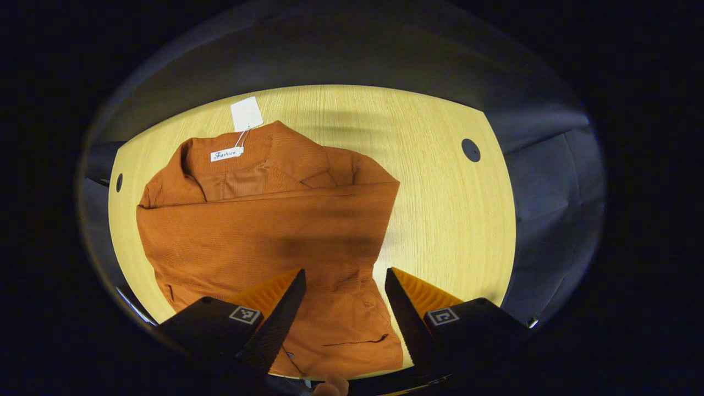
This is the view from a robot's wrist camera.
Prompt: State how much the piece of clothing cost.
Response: Can't tell from the photo.

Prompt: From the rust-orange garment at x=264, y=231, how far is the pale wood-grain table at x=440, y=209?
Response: 0.251 metres.

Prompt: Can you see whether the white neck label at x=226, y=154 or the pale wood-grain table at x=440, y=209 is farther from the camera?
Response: The pale wood-grain table.

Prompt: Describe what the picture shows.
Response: A rust-orange garment with a white tag lies on a pale wood-grain table, with two dark and orange gripper jaws reaching in from the bottom of the view.

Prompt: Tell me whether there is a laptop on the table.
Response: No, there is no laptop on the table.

